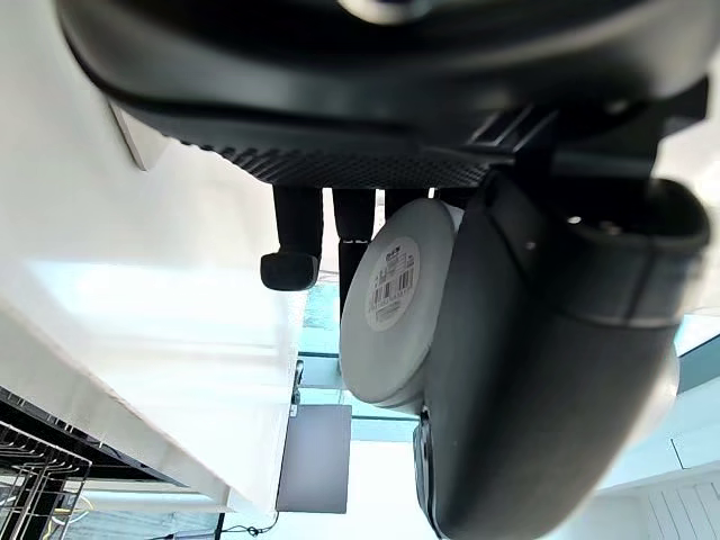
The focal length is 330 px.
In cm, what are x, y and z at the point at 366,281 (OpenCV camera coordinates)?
(-0.3, -0.1, 11.0)

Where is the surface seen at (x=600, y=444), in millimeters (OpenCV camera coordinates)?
(33, 24, 49)

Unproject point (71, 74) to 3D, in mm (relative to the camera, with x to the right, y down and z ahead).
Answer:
(-91, -62, 98)

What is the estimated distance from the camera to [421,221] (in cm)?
9.0

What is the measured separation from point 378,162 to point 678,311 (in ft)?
0.200

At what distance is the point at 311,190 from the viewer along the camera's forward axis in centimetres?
11.8

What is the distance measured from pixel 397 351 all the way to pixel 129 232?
123mm

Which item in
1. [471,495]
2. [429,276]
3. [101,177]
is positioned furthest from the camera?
[101,177]

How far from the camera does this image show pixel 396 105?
4.5 cm

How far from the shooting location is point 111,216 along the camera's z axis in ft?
0.404

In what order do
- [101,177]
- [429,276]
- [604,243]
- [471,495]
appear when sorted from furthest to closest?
1. [101,177]
2. [429,276]
3. [471,495]
4. [604,243]

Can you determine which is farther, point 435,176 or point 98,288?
point 98,288

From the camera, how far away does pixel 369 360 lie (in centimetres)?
9.7

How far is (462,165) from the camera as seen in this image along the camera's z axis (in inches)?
3.18

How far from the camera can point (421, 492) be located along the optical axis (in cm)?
7.5

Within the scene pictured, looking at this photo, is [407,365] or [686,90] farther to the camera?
[407,365]

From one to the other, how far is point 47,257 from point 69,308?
0.019 metres

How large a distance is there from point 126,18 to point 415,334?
0.232 ft

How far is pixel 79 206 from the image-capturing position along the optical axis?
10.7cm

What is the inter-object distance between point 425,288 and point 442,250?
1.0cm

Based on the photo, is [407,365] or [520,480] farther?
[407,365]

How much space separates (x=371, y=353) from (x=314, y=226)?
5.8 cm

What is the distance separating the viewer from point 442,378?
0.066m
